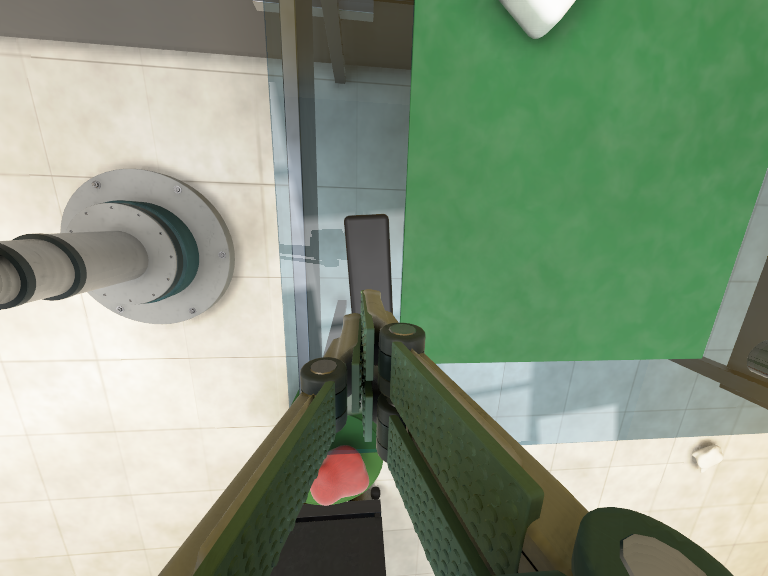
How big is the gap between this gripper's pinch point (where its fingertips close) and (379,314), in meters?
0.04

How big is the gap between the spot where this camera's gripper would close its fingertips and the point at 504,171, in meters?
0.32

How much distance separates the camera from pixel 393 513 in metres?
1.45

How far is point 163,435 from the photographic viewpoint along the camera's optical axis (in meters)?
1.22

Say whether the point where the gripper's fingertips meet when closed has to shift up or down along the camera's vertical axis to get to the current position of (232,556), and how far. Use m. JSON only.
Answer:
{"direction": "down", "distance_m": 0.018}

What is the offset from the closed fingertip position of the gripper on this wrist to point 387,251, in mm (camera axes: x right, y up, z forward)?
(19, 85, 196)

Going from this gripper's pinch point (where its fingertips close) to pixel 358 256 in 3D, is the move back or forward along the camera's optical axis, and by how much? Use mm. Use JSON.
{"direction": "forward", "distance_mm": 193}

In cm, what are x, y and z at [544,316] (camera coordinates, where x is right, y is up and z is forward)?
(24.9, -4.4, 42.2)

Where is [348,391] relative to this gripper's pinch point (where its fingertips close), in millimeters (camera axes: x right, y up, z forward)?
(-4, -18, -33)

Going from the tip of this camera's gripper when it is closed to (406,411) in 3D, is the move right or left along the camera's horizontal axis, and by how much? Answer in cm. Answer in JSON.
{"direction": "right", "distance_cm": 2.2}

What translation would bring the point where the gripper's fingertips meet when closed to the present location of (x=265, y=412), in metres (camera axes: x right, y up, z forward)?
(-0.524, -0.530, 1.062)

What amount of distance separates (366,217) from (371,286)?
0.304ft

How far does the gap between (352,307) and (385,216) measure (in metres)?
0.13

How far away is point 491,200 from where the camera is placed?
37.1 centimetres

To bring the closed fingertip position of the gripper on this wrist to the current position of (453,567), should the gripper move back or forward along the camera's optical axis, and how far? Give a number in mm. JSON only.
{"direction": "back", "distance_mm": 100}

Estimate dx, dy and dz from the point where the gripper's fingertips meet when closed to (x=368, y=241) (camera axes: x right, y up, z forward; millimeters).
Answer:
(-7, 97, 190)

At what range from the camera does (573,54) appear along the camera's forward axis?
1.104 ft

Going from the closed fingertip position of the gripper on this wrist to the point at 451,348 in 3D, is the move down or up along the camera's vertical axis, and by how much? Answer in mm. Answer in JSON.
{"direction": "down", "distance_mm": 58}

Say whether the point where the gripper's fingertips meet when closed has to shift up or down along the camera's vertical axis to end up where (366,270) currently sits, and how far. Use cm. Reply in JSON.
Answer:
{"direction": "up", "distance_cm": 5.9}

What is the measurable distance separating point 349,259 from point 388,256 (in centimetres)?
5.3
